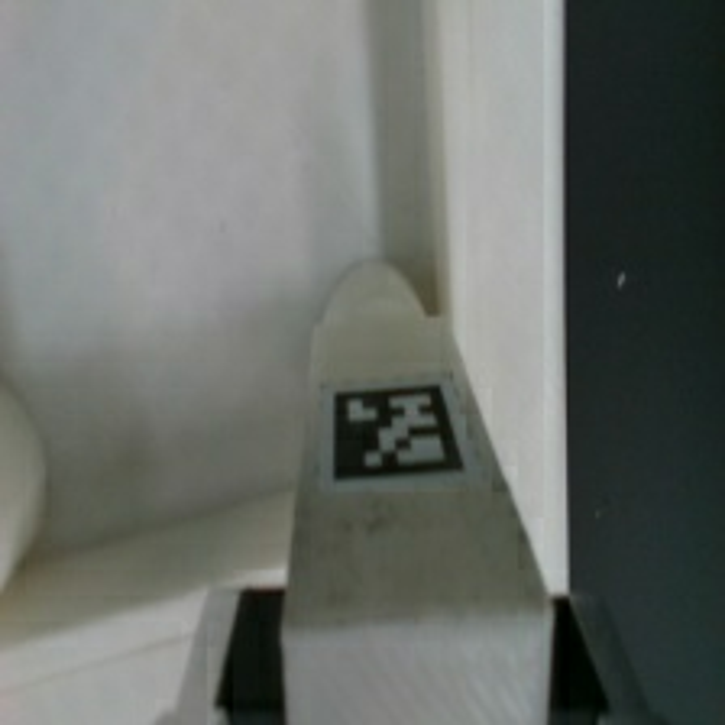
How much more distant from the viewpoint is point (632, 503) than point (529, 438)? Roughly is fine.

38 millimetres more distance.

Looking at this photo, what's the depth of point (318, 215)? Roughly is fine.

Depth: 140 millimetres.

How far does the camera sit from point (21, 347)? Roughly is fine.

Looks like 142 millimetres.

